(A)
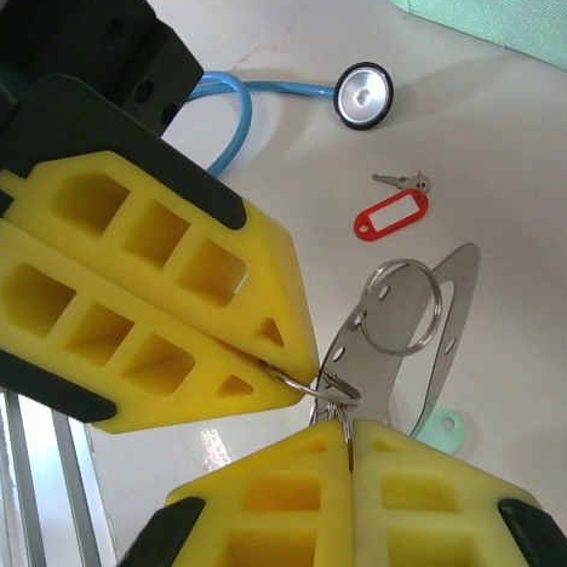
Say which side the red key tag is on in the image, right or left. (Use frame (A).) Right.
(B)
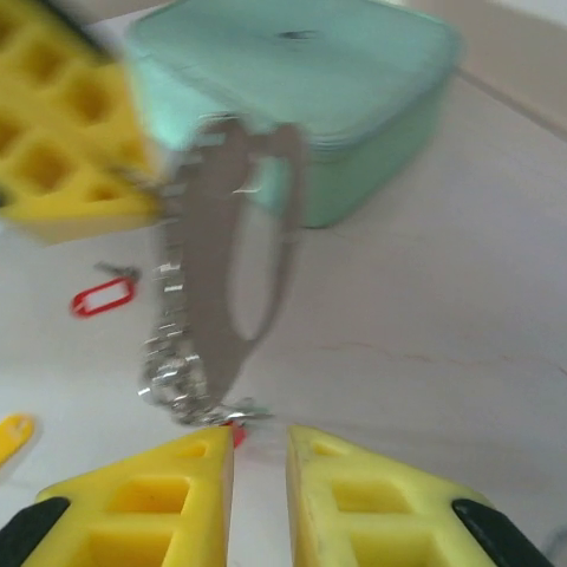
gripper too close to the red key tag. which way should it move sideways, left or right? Right.
